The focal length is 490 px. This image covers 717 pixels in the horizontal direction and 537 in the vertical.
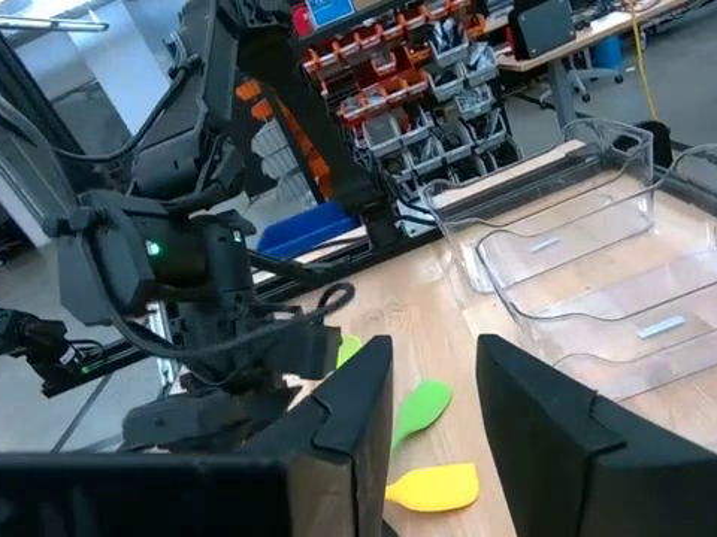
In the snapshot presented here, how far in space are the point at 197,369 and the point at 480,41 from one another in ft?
7.23

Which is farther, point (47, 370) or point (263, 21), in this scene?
point (47, 370)

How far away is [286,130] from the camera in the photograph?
2733 mm

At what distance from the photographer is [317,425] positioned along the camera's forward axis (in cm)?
6.5

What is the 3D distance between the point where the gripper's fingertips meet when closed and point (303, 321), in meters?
0.24

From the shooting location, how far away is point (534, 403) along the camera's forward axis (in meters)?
0.07

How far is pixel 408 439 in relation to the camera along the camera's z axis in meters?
0.43

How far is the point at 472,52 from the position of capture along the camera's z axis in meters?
2.11

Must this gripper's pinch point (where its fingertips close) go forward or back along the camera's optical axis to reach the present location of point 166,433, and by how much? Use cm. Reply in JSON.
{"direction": "forward", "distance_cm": 17.3}

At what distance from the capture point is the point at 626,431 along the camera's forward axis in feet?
0.20

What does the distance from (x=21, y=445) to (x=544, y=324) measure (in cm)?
304.5

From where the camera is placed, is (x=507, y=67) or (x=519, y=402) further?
(x=507, y=67)

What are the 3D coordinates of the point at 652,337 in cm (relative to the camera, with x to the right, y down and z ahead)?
(25.8, 6.1, 40.7)

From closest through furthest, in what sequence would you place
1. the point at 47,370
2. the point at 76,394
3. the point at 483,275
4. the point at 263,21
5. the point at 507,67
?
the point at 263,21, the point at 483,275, the point at 47,370, the point at 507,67, the point at 76,394

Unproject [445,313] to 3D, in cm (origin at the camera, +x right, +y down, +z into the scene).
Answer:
(10.5, 5.4, 57.1)

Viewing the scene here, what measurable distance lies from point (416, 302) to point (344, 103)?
1894 mm

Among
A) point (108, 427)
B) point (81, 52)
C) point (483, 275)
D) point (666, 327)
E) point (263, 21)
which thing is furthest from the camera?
point (81, 52)

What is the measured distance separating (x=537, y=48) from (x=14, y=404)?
361.7 centimetres

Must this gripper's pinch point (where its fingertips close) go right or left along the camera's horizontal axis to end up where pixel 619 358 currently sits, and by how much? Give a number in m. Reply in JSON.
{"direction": "right", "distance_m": 0.209}

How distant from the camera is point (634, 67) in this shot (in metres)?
3.71

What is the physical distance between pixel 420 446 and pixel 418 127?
2.04 m

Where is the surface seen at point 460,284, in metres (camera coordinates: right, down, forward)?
(0.132, 0.020, 0.615)

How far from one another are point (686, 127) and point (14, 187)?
5.86m

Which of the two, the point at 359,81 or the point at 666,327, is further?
the point at 359,81

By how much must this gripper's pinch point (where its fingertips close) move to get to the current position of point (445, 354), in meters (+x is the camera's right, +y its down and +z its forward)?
(0.077, 0.072, 0.401)

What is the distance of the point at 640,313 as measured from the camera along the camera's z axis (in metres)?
0.44

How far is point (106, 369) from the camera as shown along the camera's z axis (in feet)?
2.76
